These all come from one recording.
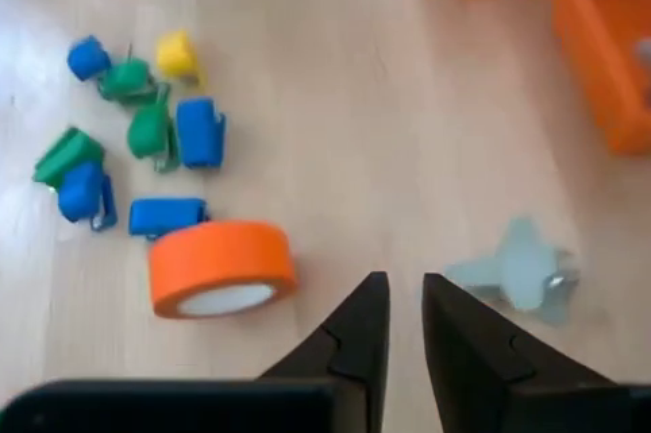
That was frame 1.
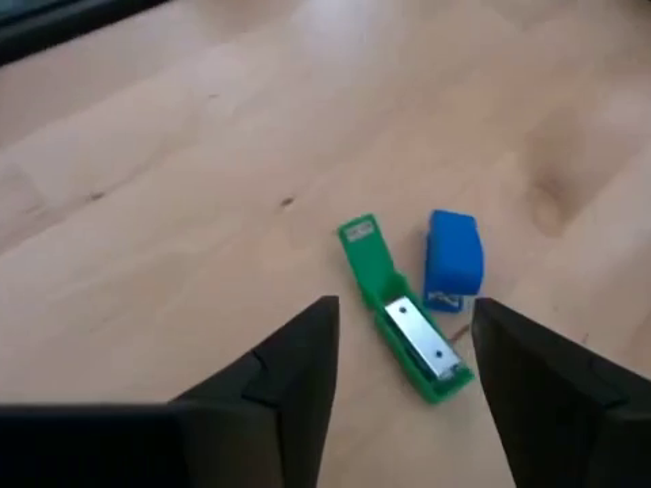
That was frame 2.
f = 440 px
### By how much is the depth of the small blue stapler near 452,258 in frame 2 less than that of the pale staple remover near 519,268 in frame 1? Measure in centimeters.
2.5

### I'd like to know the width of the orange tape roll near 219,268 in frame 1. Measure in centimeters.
5.8

